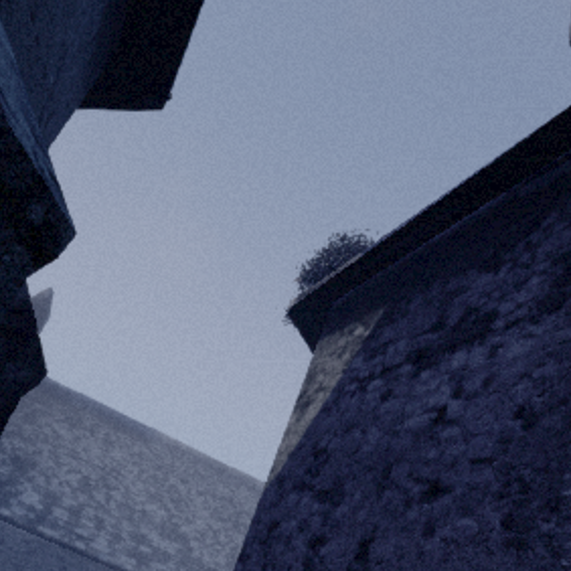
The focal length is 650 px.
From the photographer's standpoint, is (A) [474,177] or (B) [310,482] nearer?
(A) [474,177]

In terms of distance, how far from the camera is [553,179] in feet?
18.7

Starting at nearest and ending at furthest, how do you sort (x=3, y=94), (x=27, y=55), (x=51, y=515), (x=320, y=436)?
(x=3, y=94) < (x=27, y=55) < (x=320, y=436) < (x=51, y=515)

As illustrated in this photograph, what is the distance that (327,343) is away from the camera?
30.1 ft

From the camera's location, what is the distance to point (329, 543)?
6.23 m

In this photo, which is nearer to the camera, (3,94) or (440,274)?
(3,94)

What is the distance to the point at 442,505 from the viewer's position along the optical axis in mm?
4935

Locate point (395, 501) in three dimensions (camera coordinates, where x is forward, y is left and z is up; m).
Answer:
(5.52, -0.92, -1.79)

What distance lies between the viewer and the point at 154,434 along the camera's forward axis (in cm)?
3320

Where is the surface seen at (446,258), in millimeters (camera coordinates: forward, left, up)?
(6940, -1710, 306)

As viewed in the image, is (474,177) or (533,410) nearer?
(533,410)

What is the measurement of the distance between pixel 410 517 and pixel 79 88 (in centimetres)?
475

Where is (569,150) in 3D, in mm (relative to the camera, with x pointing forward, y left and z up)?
(5697, -2493, 1193)

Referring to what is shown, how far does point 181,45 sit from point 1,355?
3234 millimetres

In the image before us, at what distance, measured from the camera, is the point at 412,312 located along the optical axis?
706 cm

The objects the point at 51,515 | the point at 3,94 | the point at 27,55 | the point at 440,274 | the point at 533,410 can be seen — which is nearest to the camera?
the point at 3,94

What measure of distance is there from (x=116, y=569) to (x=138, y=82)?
22.6 m

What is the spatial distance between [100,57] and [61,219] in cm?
409

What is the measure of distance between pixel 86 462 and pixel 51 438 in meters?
1.88

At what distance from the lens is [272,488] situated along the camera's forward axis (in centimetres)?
831

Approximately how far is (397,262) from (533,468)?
419 centimetres

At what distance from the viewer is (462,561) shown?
4464 millimetres

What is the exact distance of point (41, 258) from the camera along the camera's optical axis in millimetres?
2599
